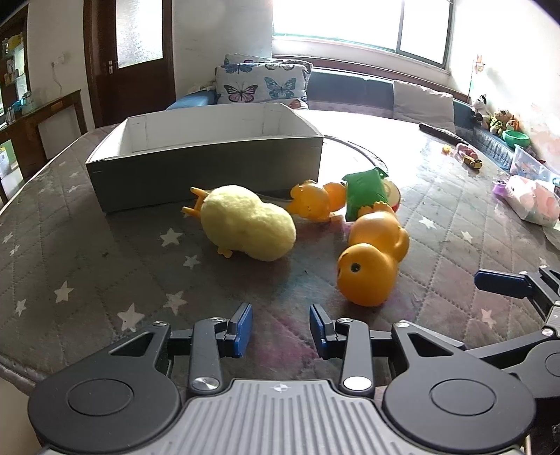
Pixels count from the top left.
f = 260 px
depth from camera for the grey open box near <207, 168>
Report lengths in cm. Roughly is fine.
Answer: 26 centimetres, roughly.
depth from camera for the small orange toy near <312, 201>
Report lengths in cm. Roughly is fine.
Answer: 26 centimetres, roughly.
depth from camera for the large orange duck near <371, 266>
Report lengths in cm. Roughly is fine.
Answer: 18 centimetres, roughly.
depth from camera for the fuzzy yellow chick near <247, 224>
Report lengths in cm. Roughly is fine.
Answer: 20 centimetres, roughly.
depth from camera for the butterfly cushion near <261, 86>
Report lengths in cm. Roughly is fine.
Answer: 144 centimetres, roughly.
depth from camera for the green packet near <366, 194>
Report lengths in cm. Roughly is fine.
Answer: 25 centimetres, roughly.
